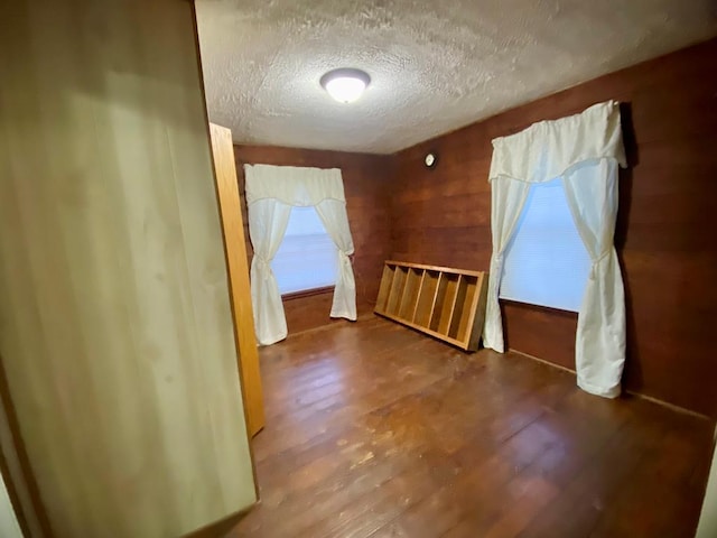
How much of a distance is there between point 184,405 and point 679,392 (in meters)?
2.78

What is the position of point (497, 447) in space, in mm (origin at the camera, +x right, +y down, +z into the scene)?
(766, 982, 1682)

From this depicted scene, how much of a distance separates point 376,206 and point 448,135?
127cm

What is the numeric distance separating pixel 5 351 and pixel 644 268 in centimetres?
311

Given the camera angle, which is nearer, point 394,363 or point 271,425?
point 271,425

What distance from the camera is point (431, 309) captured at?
10.9 feet

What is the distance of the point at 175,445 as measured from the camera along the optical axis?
47.8 inches

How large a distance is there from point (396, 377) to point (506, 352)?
3.60 feet

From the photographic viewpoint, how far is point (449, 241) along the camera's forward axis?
3.31 meters

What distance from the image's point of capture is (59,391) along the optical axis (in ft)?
3.36

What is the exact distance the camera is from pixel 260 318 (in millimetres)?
3314

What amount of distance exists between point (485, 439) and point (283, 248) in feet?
8.69

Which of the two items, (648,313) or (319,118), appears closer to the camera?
(648,313)

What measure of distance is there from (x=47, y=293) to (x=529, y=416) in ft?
7.96

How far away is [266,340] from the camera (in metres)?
3.34

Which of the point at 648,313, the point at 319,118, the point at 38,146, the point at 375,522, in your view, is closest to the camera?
the point at 38,146

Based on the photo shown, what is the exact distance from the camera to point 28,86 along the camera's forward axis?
2.92 ft

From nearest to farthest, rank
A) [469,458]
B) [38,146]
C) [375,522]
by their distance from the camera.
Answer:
[38,146] → [375,522] → [469,458]

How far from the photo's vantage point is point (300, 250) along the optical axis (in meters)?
3.61

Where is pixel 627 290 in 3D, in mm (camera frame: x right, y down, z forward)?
(1792, 145, 2035)

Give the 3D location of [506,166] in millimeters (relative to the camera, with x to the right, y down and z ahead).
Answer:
(1239, -856, 2555)

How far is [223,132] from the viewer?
175cm

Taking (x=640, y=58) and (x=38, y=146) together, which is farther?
(x=640, y=58)
